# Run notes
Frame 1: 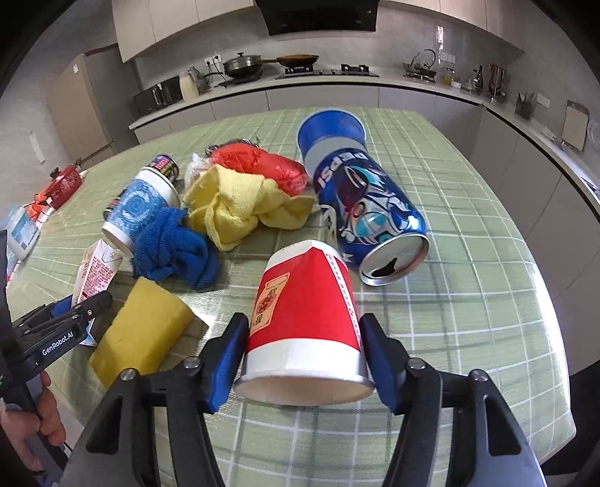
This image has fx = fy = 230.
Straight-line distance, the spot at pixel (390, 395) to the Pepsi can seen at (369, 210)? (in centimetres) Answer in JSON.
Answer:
{"estimate_cm": 10}
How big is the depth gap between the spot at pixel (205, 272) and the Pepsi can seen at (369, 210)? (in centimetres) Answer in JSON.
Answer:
{"estimate_cm": 5}
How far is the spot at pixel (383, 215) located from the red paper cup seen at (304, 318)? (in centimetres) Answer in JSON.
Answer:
{"estimate_cm": 8}
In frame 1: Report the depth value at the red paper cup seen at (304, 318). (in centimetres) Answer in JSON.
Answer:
{"estimate_cm": 9}
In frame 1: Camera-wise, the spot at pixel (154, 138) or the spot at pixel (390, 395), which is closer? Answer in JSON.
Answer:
{"estimate": "spot at pixel (390, 395)"}
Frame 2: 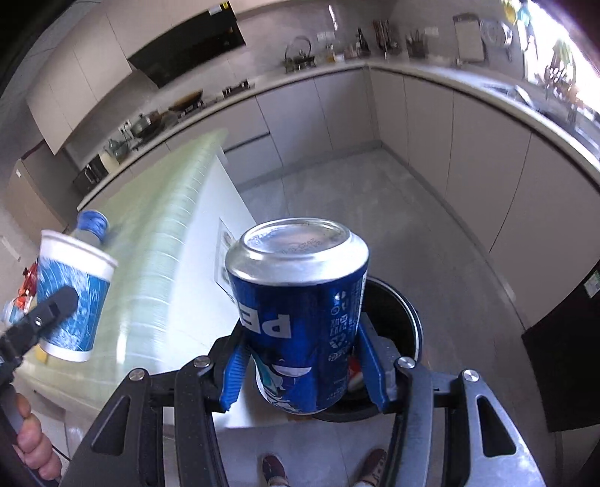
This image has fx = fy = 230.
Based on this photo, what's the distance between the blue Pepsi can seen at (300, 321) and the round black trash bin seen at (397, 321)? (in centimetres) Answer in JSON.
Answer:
{"estimate_cm": 32}
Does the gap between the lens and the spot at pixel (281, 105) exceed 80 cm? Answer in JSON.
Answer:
{"estimate": true}
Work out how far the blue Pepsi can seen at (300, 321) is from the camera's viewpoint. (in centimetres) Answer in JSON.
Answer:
{"estimate_cm": 8}
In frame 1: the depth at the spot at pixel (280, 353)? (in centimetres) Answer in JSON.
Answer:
{"estimate_cm": 8}
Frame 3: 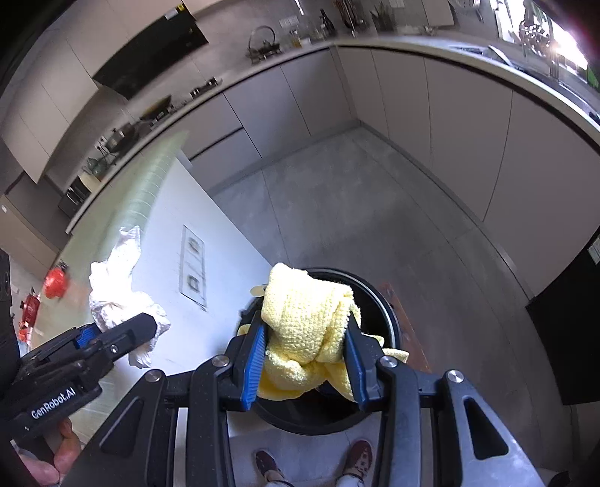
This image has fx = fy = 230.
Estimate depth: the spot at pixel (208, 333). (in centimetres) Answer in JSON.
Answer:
{"estimate_cm": 42}
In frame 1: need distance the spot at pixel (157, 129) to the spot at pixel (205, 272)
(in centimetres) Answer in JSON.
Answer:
{"estimate_cm": 210}
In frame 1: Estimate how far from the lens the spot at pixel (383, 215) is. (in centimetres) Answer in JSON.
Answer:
{"estimate_cm": 13}
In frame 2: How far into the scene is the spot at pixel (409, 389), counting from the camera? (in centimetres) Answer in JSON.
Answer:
{"estimate_cm": 6}
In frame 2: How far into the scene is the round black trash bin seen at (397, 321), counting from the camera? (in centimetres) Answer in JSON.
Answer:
{"estimate_cm": 35}
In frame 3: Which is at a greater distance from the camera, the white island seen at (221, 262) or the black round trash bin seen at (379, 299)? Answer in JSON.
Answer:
{"estimate": "white island"}
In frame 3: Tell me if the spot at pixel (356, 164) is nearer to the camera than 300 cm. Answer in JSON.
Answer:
{"estimate": true}
